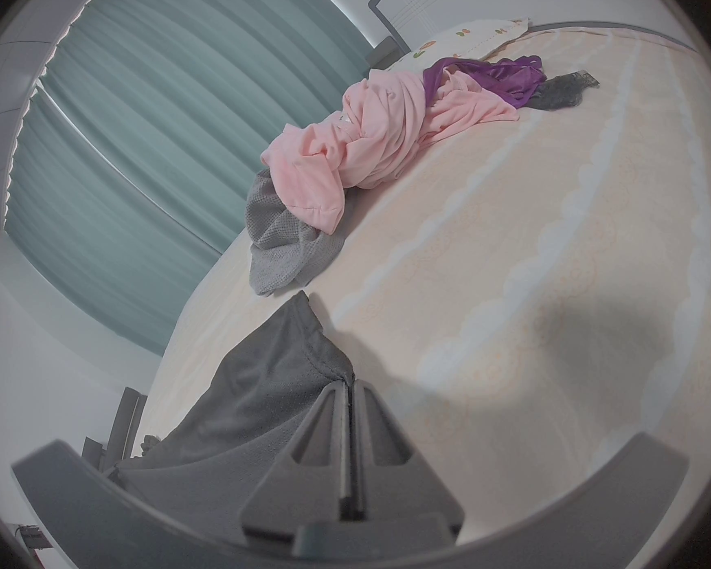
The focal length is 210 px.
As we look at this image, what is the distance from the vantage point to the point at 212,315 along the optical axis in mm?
413

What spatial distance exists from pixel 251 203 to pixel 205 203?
1.349 meters

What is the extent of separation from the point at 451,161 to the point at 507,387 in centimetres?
18.9

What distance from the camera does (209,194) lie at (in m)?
1.112

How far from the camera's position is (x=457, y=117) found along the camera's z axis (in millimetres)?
186

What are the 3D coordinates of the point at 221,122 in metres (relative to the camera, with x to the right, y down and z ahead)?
(-0.789, -0.956, 0.902)

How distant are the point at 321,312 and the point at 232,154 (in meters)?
1.394

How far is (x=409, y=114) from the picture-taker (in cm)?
18.2

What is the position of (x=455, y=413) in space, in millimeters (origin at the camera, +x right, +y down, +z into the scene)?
(41, 53, 75)

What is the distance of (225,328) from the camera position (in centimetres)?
30.2

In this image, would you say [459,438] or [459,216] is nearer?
[459,438]

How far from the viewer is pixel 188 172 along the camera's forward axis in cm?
98.7

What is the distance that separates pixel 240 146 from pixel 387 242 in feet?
4.536

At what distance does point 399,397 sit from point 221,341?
11.74 inches

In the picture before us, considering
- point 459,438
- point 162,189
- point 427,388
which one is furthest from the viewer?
point 162,189

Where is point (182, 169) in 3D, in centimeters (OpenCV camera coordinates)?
(-107.8, -71.5, 96.0)

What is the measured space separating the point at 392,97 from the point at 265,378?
11.38 inches

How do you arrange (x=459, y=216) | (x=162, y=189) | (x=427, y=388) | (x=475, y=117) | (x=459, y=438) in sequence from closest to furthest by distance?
1. (x=459, y=438)
2. (x=427, y=388)
3. (x=459, y=216)
4. (x=475, y=117)
5. (x=162, y=189)

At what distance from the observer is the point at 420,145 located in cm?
22.1

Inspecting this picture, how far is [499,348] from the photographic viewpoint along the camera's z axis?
0.078m

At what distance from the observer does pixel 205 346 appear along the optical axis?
0.333 meters

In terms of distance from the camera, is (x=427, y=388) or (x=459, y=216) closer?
(x=427, y=388)

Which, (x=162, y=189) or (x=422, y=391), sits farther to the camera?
(x=162, y=189)
